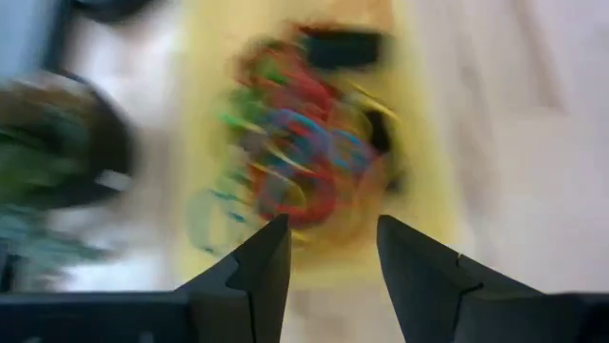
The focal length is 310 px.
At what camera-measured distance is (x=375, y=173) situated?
6.98 inches

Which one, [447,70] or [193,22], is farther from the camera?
[193,22]

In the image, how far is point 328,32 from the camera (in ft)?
0.626

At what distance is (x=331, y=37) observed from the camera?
0.188 meters

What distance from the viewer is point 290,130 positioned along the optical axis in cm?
17.7

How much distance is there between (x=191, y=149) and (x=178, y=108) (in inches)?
1.70

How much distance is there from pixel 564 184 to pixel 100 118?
0.289m

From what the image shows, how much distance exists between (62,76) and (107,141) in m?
0.064

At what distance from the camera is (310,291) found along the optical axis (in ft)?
0.630

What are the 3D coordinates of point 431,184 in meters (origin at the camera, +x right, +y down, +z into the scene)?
(0.077, 0.006, 0.191)

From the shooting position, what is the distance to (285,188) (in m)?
0.175

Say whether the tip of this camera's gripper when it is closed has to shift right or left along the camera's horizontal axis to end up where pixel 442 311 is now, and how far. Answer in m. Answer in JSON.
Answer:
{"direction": "right", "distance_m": 0.019}

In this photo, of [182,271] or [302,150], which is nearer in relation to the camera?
[302,150]

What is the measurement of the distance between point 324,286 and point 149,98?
219 millimetres

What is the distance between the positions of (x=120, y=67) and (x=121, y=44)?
28 mm

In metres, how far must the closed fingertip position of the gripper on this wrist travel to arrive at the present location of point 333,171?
0.066

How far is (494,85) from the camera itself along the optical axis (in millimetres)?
198

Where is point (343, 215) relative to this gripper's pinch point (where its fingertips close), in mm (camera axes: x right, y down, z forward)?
(10, 4, 63)

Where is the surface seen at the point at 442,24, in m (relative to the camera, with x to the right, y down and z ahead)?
(0.097, -0.108, 0.219)

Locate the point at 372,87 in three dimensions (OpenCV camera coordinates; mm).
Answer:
(43, -57, 202)

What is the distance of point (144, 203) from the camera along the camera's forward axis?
24.3 cm

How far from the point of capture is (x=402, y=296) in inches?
3.32

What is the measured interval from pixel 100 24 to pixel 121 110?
0.391 feet

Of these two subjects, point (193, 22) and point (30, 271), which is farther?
point (193, 22)

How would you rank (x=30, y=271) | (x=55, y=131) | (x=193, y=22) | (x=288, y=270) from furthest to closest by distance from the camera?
(x=193, y=22) → (x=30, y=271) → (x=55, y=131) → (x=288, y=270)

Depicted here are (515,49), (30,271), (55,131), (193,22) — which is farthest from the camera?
(193,22)

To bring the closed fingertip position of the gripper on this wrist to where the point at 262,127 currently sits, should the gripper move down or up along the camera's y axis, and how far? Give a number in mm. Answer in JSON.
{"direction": "up", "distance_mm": 47}
